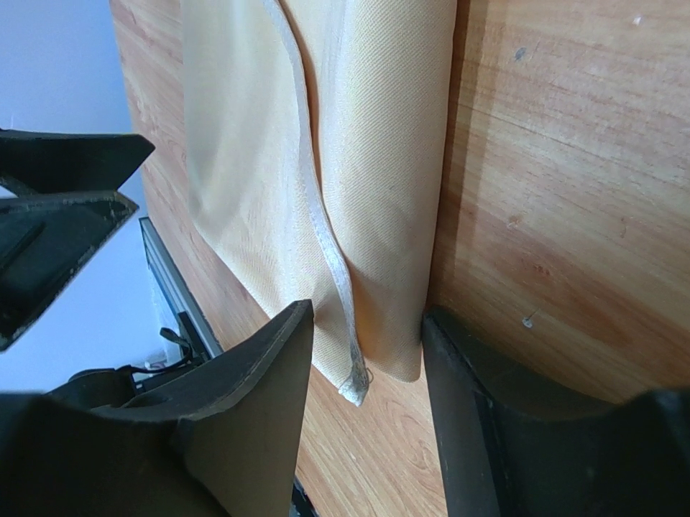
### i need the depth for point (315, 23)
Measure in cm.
about 15.8 cm

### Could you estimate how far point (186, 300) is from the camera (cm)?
about 55.2 cm

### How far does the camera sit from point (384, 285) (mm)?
about 136 mm

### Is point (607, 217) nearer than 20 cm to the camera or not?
yes

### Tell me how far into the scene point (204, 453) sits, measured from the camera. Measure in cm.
about 5.9 cm

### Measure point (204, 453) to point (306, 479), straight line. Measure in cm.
about 29.5 cm

